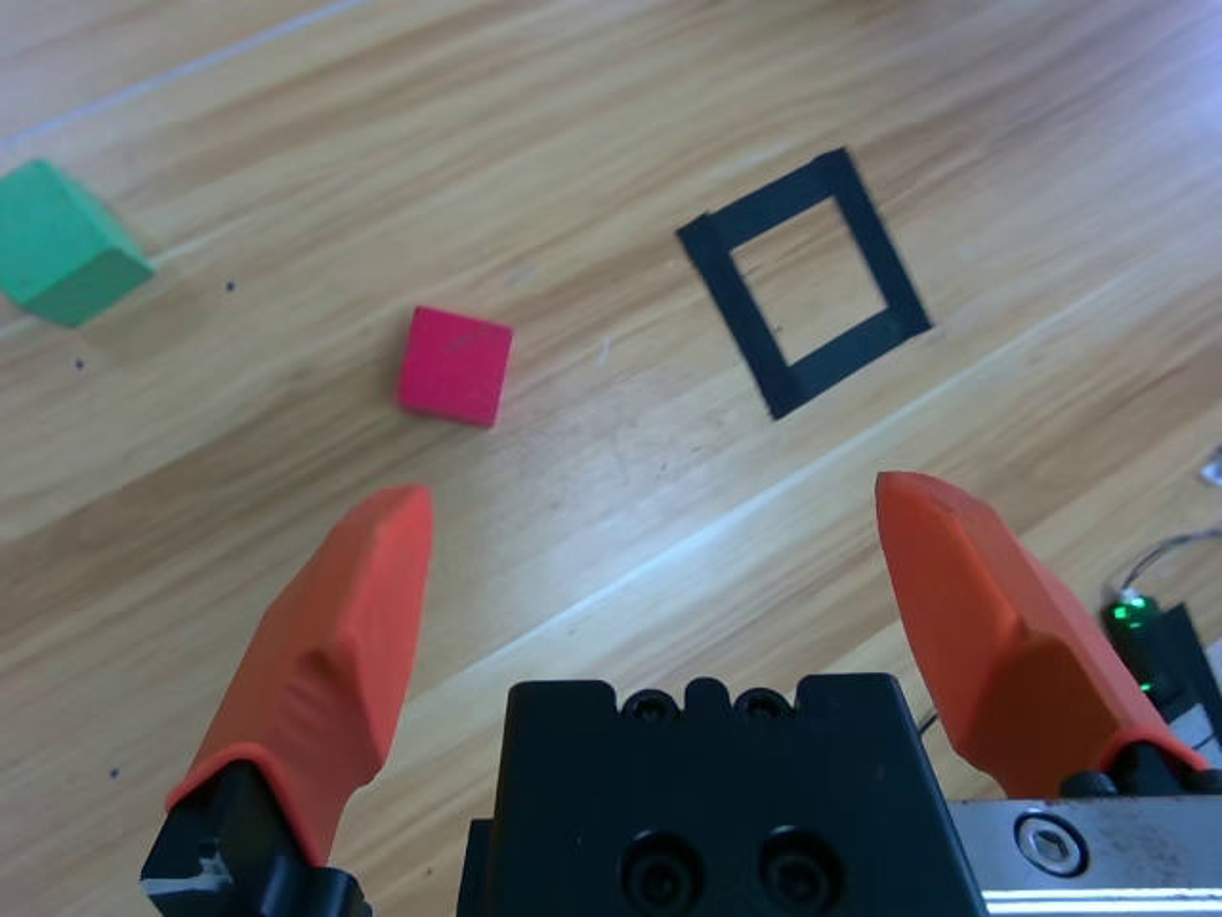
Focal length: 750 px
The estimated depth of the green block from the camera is 11in.
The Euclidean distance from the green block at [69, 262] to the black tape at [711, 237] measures 10in.
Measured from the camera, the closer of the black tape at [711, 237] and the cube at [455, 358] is the cube.
